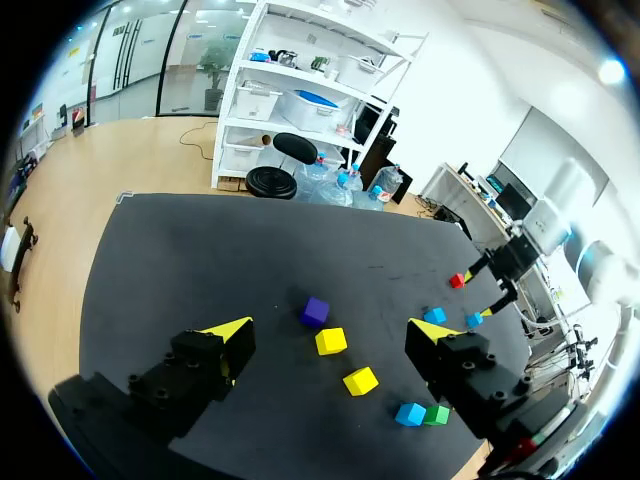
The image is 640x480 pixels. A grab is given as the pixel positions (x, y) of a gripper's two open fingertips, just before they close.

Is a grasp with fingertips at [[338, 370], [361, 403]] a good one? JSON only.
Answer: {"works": true}

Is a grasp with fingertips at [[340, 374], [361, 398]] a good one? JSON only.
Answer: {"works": true}

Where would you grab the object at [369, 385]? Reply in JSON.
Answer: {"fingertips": [[337, 396], [374, 369]]}

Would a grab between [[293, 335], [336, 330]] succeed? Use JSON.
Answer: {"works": false, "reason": "slips"}

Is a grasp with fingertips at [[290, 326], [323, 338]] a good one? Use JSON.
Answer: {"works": false, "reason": "misses"}

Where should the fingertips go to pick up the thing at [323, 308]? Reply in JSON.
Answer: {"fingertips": [[295, 307], [328, 323]]}

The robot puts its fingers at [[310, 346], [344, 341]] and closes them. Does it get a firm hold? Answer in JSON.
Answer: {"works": true}

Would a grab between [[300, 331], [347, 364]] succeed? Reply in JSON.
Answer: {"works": true}

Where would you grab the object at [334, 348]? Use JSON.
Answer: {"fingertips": [[300, 333], [353, 354]]}

